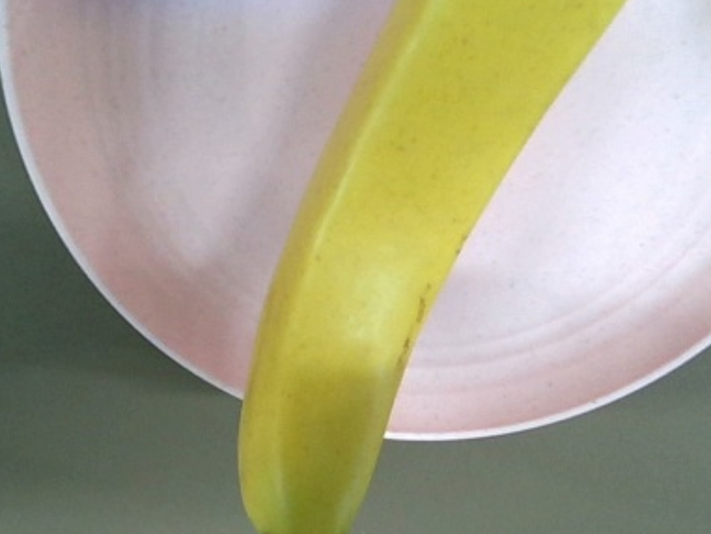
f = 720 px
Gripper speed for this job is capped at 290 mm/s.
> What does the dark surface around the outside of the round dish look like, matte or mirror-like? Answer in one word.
Matte
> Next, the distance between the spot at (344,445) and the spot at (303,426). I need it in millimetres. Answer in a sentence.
My estimate is 9 millimeters.
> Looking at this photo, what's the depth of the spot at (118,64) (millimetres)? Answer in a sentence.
That's 179 millimeters.
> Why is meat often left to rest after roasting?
Resting lets the juices settle back through the meat so it stays moist when cut.
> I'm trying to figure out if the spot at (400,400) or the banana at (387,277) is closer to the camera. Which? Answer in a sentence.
The banana at (387,277) is in front.
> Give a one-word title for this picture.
Banana
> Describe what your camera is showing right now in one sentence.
A yellow banana lies across a round, pale pink dish that rests on a plain grey-green surface.
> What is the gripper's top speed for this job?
290 mm/s
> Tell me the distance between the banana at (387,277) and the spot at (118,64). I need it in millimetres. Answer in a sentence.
I get 93 millimeters.
